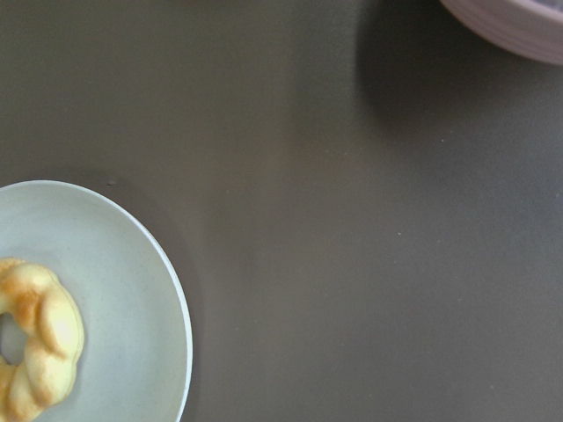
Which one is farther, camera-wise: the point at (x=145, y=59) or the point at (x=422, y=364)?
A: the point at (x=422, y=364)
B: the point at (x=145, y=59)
B
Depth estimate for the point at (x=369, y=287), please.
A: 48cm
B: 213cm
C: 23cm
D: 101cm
C
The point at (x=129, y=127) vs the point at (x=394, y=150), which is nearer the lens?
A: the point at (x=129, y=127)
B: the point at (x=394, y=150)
B
